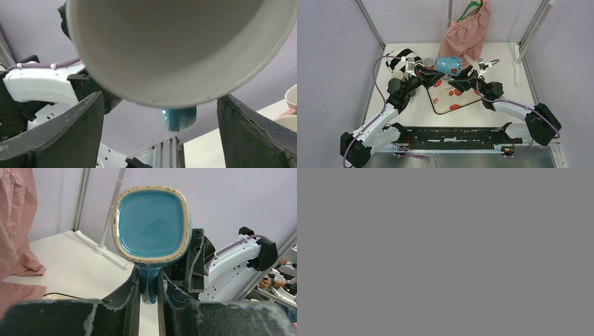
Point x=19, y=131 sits fifty-two centimetres from the camera.
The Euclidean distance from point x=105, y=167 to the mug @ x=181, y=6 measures forty centimetres.
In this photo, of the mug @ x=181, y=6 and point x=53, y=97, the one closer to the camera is the mug @ x=181, y=6.
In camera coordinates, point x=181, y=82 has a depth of twelve centimetres.
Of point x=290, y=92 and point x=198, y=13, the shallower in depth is point x=198, y=13.
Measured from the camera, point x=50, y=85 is forty-three centimetres away.
